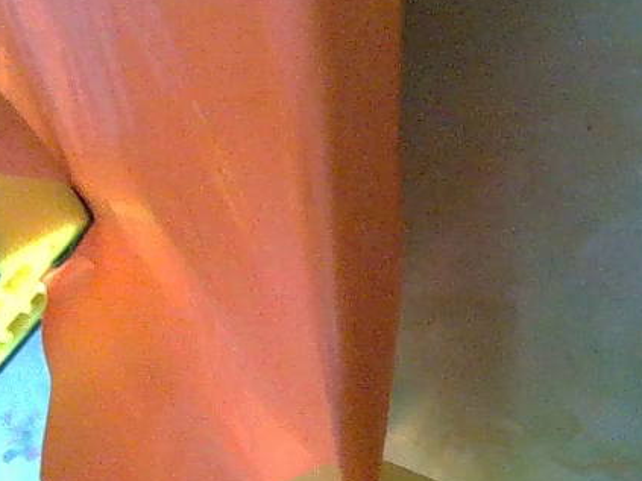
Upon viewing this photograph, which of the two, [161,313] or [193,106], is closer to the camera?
[193,106]

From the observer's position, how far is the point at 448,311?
0.085 m

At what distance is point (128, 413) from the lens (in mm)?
170

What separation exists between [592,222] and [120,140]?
0.123 meters

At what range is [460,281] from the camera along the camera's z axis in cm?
8.2

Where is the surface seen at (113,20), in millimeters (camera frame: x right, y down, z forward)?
(-48, -51, 140)

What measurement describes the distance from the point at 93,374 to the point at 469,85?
146 millimetres

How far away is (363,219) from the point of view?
0.091m

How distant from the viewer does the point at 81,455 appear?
0.578 feet

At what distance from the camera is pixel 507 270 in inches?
3.00

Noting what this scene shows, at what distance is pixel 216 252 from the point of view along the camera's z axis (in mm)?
131

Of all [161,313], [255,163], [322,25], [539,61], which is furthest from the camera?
[161,313]

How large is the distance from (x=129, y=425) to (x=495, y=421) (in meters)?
0.121

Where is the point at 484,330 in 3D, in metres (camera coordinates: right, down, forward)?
(0.023, 0.013, 0.081)

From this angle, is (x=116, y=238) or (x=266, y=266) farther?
(x=116, y=238)

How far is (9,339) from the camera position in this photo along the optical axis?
18.5 centimetres

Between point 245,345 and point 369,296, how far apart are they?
1.88 inches

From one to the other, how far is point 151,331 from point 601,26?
138mm

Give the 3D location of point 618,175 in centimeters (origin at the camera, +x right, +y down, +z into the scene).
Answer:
(3.2, -0.7, 6.3)

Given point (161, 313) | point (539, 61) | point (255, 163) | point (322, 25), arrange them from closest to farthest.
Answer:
1. point (539, 61)
2. point (322, 25)
3. point (255, 163)
4. point (161, 313)

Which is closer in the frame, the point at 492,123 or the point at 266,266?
the point at 492,123

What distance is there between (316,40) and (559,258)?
0.047m

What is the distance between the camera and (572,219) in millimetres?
68
